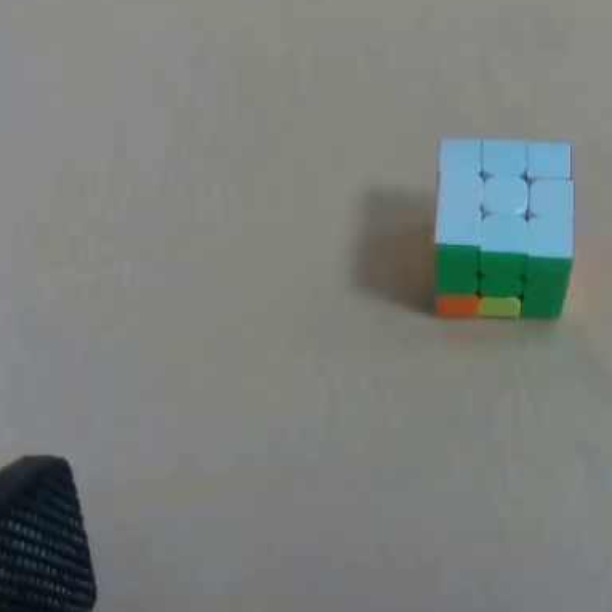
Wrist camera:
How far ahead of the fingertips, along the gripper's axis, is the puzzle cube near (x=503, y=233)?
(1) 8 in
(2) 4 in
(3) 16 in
(1)
